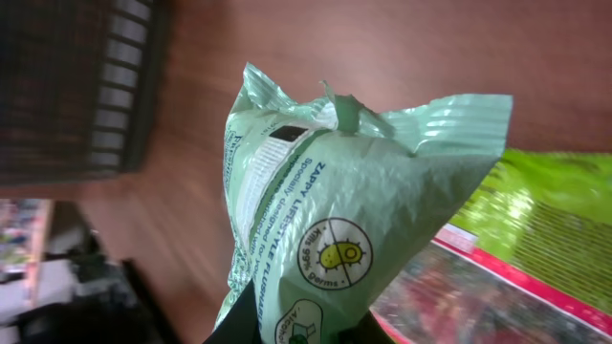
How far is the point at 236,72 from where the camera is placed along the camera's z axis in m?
0.39

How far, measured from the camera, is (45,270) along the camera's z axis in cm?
208.4

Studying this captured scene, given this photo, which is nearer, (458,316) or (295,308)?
(295,308)

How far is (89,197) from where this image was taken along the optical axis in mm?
788

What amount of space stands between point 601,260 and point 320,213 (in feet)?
0.54

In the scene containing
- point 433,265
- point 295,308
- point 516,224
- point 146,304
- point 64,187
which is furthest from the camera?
point 64,187

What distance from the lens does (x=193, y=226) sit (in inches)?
17.21

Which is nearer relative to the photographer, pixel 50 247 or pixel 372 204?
pixel 372 204

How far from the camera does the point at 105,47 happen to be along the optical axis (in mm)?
467

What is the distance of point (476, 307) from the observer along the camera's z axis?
0.18 m

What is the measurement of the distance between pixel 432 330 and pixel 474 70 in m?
0.17

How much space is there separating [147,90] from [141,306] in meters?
0.36

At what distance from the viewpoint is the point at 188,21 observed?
0.49m

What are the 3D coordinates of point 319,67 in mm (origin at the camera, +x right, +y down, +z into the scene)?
(16, -100, 299)

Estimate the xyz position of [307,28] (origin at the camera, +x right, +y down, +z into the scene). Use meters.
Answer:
(0.004, -0.145, 0.315)

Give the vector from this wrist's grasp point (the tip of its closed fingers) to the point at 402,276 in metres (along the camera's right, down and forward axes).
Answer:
(0.068, 0.038, 0.119)

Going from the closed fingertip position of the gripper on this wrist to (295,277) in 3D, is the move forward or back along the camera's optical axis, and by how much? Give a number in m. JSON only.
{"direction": "back", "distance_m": 0.030}

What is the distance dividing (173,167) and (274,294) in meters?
0.47

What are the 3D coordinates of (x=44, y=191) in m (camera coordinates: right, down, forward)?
(-0.661, 0.053, 0.785)

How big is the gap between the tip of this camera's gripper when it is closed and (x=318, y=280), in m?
0.03

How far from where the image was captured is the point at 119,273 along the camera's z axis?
551 mm

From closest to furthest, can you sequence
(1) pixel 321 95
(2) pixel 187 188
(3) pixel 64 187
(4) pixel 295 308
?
1. (4) pixel 295 308
2. (1) pixel 321 95
3. (2) pixel 187 188
4. (3) pixel 64 187

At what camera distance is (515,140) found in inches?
7.45

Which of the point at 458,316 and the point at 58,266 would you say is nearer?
the point at 458,316

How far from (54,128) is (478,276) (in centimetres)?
56.1

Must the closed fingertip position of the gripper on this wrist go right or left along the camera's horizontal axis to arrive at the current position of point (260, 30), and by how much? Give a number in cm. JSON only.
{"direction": "left", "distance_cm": 5.0}

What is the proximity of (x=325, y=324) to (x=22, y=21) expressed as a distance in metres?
0.53
